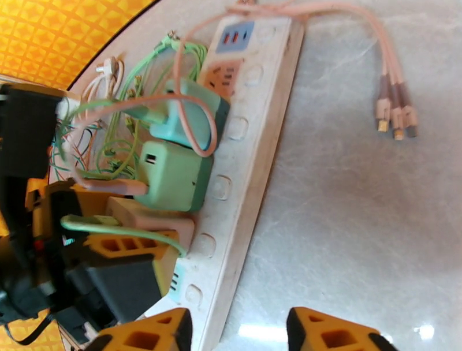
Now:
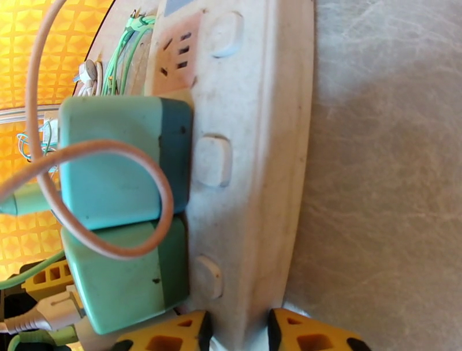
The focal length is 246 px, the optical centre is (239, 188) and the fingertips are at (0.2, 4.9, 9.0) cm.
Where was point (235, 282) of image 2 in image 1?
[239, 184]
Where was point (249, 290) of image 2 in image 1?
[245, 190]
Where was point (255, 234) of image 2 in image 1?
[253, 160]
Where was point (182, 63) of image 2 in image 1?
[225, 82]
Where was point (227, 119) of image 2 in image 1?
[248, 111]
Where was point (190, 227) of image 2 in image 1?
[215, 161]
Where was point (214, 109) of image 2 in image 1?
[242, 106]
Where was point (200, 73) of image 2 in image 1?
[236, 90]
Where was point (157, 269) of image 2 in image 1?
[196, 176]
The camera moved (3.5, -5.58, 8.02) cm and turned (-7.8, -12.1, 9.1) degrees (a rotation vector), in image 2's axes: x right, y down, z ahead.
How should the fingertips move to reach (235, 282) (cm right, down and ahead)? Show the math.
In image 1: (239, 184)
Lens distortion: small
Without the rotation = (239, 184) rotated by (7.8, 12.1, -9.1) degrees = (289, 146)
Shift in y = 146 - 282 = -136 px
Pixels from centre = 146 - 188 = -42 px
Depth = (focal length * move down - pixels from centre * move ahead) / shift = (246 * (-5.58) - (-42) * 8.02) / (-136) = (-1372.68 - (-336.84)) / (-136) = -1035.84 / (-136) = 7.6 cm
Right of the camera = (x - centre x) * depth / focal length = (235 - 239) * 7.6 / 246 = -0.1 cm
Down from the camera = (y - centre y) * depth / focal length = (282 - 188) * 7.6 / 246 = 2.9 cm
Offset = (right, down, depth) - fingertips = (-0.1, 2.9, 7.6) - (0.2, 4.9, 9.0) = (-0.3, -2.0, -1.4) cm
Between the fingers? no
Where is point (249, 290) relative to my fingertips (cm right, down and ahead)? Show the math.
In image 1: (245, 190)
Lens distortion: small
Without the rotation = (245, 190) rotated by (7.8, 12.1, -9.1) degrees = (296, 151)
Shift in y = 151 - 290 = -139 px
Pixels from centre = 151 - 188 = -37 px
Depth = (focal length * move down - pixels from centre * move ahead) / shift = (246 * (-5.58) - (-37) * 8.02) / (-139) = (-1372.68 - (-296.74)) / (-139) = -1075.94 / (-139) = 7.7 cm
Right of the camera ≈ 0.3 cm
Down from the camera ≈ 3.4 cm
Offset = (right, down, depth) - fingertips = (0.3, 3.4, 7.7) - (0.2, 4.9, 9.0) = (0.1, -1.5, -1.3) cm
Between the fingers? no
